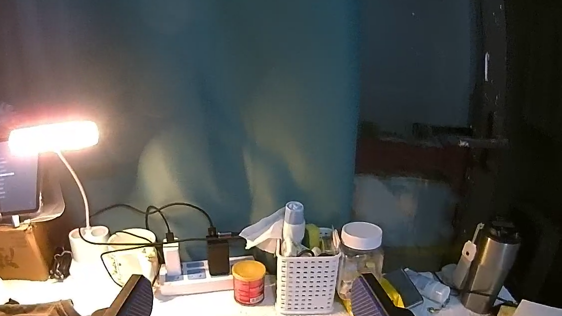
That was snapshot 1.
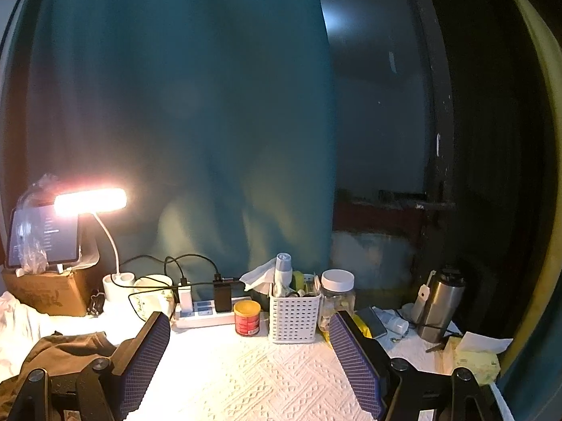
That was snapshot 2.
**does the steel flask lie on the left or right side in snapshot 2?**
right

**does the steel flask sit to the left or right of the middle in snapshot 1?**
right

